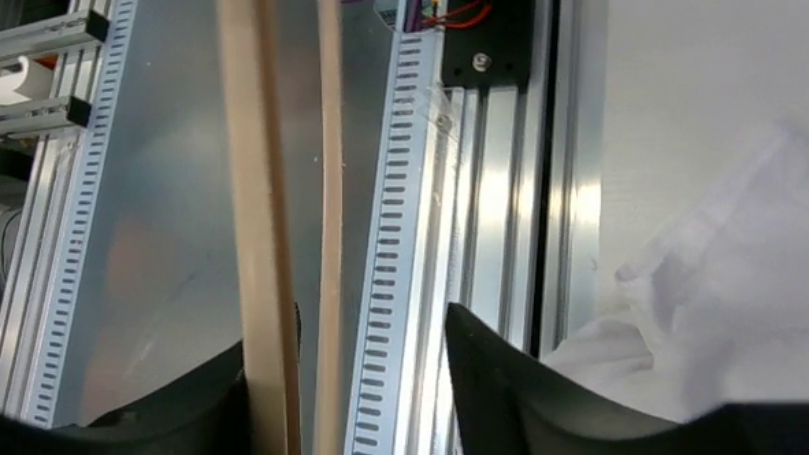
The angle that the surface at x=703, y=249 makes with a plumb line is 86°.
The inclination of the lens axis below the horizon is 65°.
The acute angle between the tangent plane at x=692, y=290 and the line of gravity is 46°.
